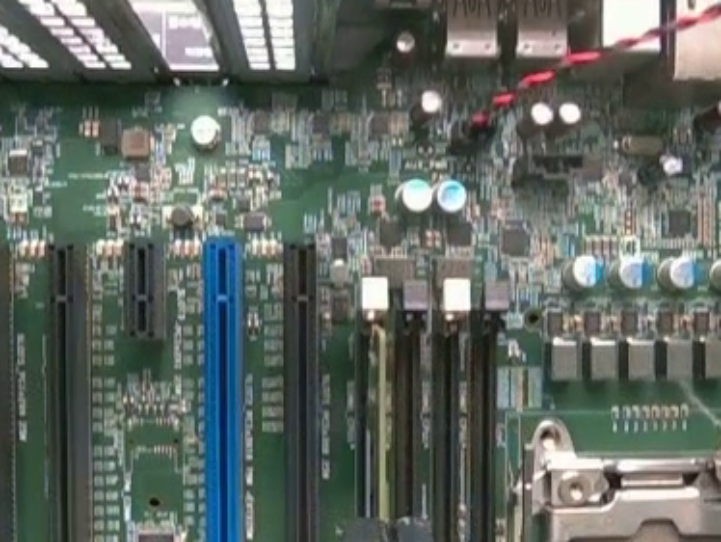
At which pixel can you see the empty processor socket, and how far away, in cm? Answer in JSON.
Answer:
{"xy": [648, 535], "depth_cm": 20.6}

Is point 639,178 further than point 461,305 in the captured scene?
Yes

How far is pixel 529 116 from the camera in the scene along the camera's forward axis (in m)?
0.20

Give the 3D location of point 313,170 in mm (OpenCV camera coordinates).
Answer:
(-13, -27, 205)

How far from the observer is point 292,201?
0.20 metres

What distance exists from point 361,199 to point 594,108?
69 millimetres

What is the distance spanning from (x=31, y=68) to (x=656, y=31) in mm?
146

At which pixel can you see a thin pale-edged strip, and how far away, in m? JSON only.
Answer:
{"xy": [378, 400], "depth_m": 0.203}

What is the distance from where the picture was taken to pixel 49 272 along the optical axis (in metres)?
0.20

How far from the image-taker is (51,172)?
0.20 metres

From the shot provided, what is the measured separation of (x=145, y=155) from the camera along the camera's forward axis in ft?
0.66

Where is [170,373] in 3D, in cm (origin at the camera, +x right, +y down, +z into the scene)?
(-5.1, 2.7, 20.2)

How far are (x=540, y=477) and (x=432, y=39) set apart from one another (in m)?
0.12

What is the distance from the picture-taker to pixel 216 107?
204 mm

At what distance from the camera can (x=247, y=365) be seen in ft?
0.67

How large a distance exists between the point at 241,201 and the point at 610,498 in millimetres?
128

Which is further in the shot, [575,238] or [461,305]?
[575,238]

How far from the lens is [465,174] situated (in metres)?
0.21
